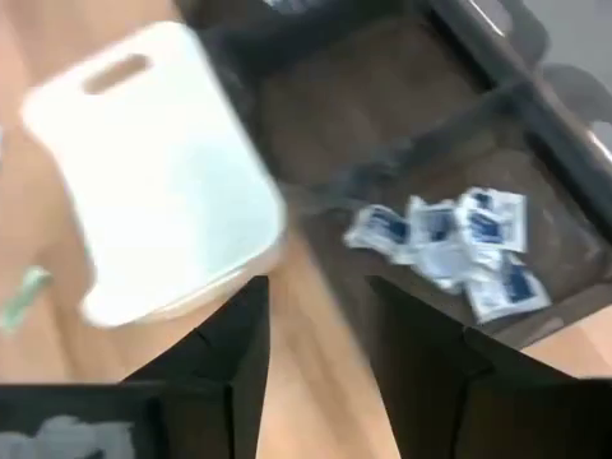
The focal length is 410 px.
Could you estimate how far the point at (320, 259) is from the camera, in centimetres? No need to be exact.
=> Its depth is about 32 cm.
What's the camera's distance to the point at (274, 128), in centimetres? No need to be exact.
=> The depth is 36 cm.
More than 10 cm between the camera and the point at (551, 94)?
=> Yes
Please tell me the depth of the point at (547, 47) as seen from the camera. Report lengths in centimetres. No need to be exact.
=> That's 26 cm.
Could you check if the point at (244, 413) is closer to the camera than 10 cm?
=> Yes
